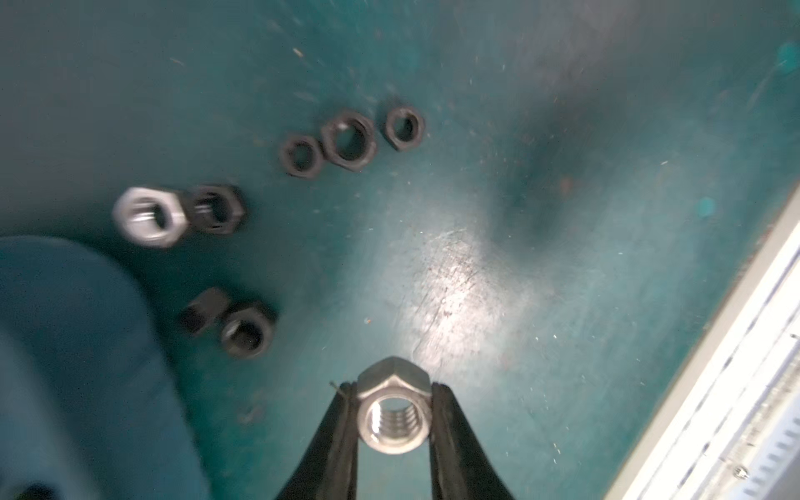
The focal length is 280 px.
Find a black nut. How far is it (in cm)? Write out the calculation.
Pixel: (354, 158)
Endpoints: (322, 126), (376, 153)
Size in the image = sqrt((376 - 322)^2 + (153 - 126)^2) = 60 px
Physical size: about 2.5 cm
Depth = focal length * physical size / size in the image = 280 * 2.5 / 60 = 11.7 cm
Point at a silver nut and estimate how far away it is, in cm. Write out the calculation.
Pixel: (393, 384)
Endpoints: (359, 405), (430, 405)
Size in the image = 430 - 359 = 71 px
Physical size: about 2.2 cm
Depth = focal length * physical size / size in the image = 280 * 2.2 / 71 = 8.7 cm
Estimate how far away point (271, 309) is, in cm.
14.3
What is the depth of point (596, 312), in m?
0.17
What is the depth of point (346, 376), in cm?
15.7
